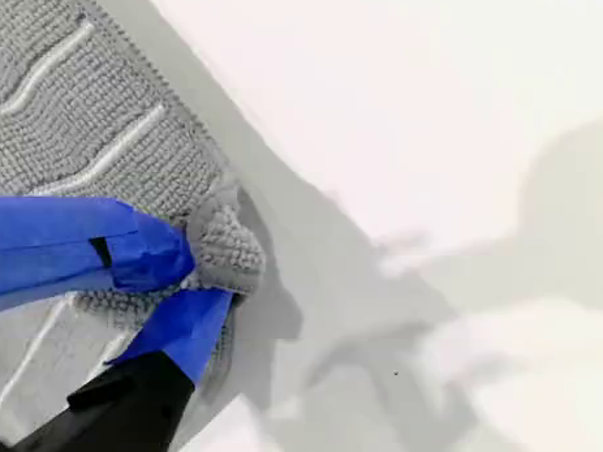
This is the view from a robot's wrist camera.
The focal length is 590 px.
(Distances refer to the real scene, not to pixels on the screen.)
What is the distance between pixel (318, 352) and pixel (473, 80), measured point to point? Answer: Around 0.087 metres, point to point.
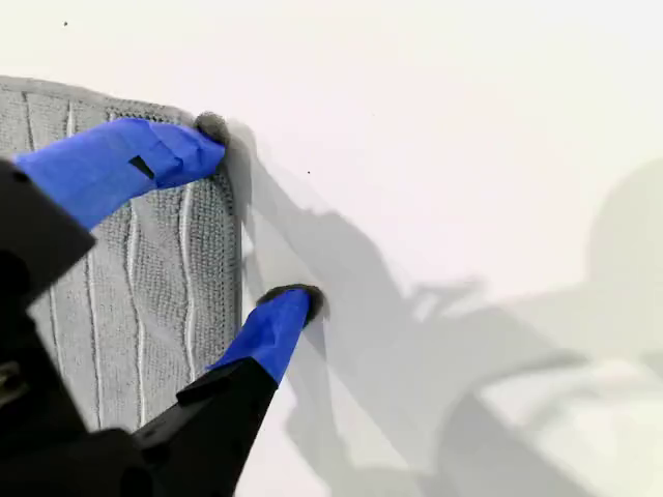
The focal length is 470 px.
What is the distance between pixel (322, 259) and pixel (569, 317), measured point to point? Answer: Around 0.060 metres, point to point.
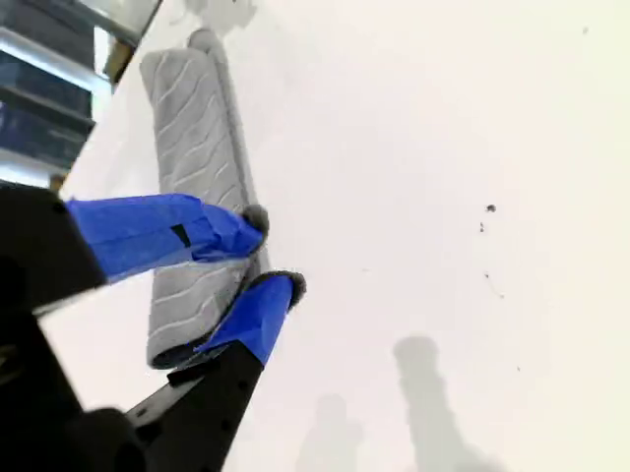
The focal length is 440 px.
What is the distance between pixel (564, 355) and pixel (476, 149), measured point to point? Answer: Around 0.082 metres, point to point.
